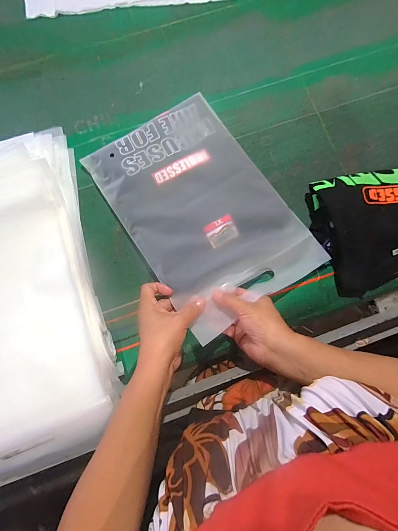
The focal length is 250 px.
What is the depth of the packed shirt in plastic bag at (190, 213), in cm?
40.3
